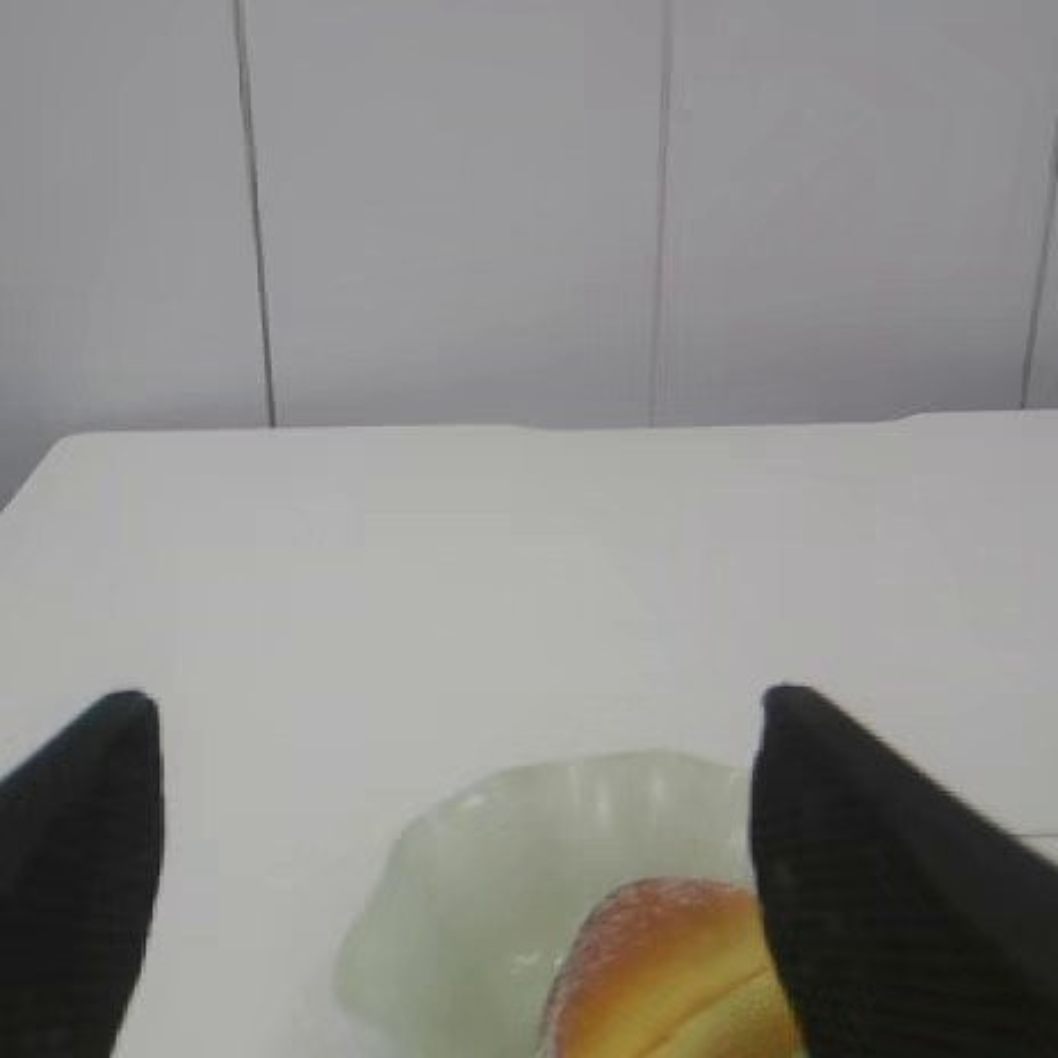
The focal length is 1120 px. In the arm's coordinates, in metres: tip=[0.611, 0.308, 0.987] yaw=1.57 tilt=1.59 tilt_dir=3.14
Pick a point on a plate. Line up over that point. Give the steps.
Plate: pixel (461, 899)
Spot straight below the gripper: below the picture
Gap right in the picture: about 0.013 m
Gap up in the picture: about 0.221 m
Picture right, in the arm's axes = (cos(yaw), sin(yaw)) = (cos(1.57), sin(1.57)) = (0.001, 1.000)
Picture up, in the arm's axes = (-sin(yaw), cos(yaw)) = (-1.000, 0.001)
Move = gap right * picture right + gap up * picture up = 0.013 * (0.001, 1.000) + 0.221 * (-1.000, 0.001) = (-0.221, 0.013) m
Target = tip + move = (0.611, 0.308) + (-0.221, 0.013) = (0.390, 0.321) m
Length of the move = sqrt((-0.221)^2 + 0.013^2) = 0.221 m
Lined up before moving (within 0.02 m)? 0.221 >= 0.02, so no
